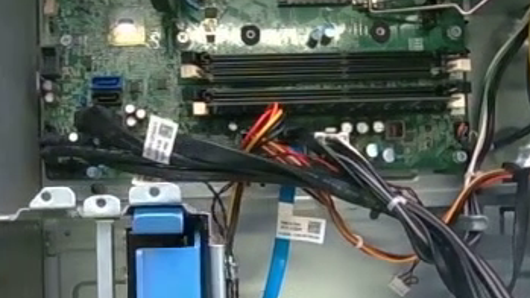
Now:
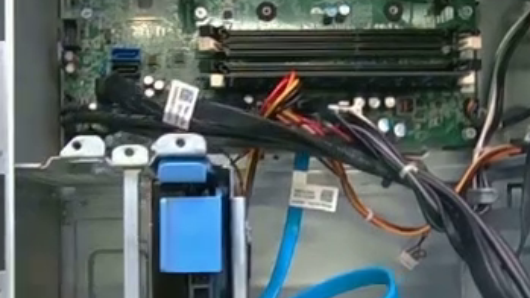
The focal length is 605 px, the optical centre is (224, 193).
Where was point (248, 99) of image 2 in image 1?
[232, 126]
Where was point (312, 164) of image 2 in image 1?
[298, 193]
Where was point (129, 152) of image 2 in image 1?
[101, 203]
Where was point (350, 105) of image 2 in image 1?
[337, 132]
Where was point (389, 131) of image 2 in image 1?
[378, 156]
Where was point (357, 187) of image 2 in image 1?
[345, 214]
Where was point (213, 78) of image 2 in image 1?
[196, 106]
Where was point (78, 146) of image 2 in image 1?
[47, 197]
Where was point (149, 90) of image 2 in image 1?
[131, 119]
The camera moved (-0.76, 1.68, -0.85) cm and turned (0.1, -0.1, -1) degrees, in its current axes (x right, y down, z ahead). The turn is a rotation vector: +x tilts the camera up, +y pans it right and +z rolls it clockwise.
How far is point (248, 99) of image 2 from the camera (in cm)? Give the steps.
Match in image 1: (232, 126)
Lens distortion: small
Corrected for the turn = (232, 126) rotated by (-0.1, 0.1, 1) degrees = (234, 127)
Parallax in y = 127 - 99 = 28 px
Pixels from centre = 127 - 193 = -66 px
Depth = (focal length · move down - pixels from centre · move ahead) / parallax = (605 · 1.68 - (-66) · (-0.85)) / 28 = (1016.4 - 56.1) / 28 = 960.3 / 28 = 34.3 cm
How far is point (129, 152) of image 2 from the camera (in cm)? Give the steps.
Match in image 1: (101, 203)
Lens distortion: small
Corrected for the turn = (101, 203) rotated by (-0.1, 0.1, 1) degrees = (102, 202)
Parallax in y = 202 - 152 = 50 px
Pixels from centre = 202 - 193 = 9 px
Depth = (focal length · move down - pixels from centre · move ahead) / parallax = (605 · 1.68 - 9 · (-0.85)) / 50 = (1016.4 - (-7.65)) / 50 = 1024.05 / 50 = 20.5 cm
